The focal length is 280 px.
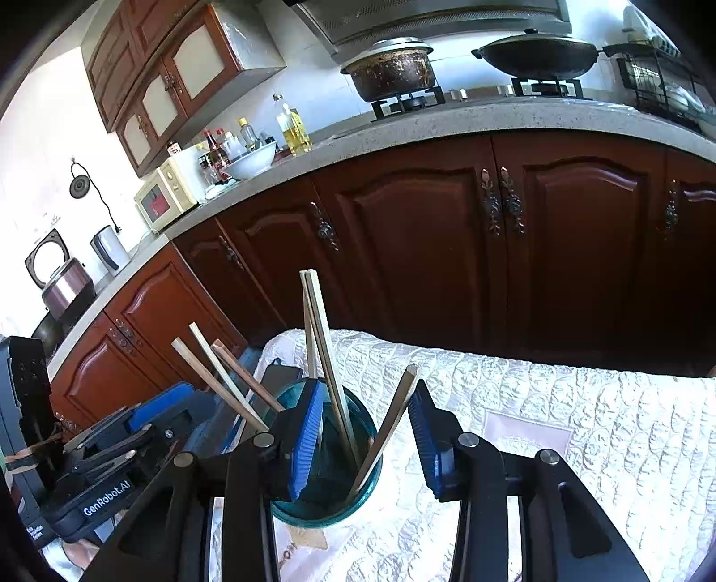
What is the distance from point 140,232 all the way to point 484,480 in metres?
1.802

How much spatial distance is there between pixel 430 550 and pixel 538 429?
0.543ft

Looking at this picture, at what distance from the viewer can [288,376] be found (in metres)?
0.406

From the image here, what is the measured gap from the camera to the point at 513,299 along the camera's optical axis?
608mm

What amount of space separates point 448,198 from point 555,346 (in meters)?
0.514

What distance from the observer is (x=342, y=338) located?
388 millimetres

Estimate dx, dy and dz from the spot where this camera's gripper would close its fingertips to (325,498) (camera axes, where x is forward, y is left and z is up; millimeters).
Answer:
(65, 31, -113)

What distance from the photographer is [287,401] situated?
238mm

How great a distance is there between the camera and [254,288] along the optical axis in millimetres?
966

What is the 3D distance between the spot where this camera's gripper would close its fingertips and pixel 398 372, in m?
0.200

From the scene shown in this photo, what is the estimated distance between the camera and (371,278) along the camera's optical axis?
74.1cm

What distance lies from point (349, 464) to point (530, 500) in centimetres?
19.5

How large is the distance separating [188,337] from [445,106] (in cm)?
124.6

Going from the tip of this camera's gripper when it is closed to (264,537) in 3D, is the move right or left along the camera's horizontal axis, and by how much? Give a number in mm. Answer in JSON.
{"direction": "left", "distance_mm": 23}

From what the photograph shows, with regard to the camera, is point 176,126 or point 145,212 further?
point 145,212

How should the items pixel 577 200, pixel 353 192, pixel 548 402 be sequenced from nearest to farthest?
pixel 548 402 < pixel 577 200 < pixel 353 192

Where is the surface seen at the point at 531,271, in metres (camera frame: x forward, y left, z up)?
(0.535, -0.387, 0.107)

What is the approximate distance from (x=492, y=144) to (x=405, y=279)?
40.1 centimetres

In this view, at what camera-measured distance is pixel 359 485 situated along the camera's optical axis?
173mm

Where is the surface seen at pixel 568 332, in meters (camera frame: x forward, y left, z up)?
(0.595, -0.560, -0.040)

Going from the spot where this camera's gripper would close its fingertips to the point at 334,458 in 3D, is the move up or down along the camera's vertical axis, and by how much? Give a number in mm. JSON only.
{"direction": "down", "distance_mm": 92}

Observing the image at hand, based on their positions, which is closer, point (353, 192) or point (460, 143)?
point (460, 143)

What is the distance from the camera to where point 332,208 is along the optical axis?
0.619m

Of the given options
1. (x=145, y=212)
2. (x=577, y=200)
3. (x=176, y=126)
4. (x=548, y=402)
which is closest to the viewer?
(x=548, y=402)

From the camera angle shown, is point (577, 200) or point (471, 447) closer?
point (471, 447)

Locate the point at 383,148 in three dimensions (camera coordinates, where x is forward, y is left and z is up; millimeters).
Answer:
(467, -44, 331)

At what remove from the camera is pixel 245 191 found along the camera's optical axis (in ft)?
2.096
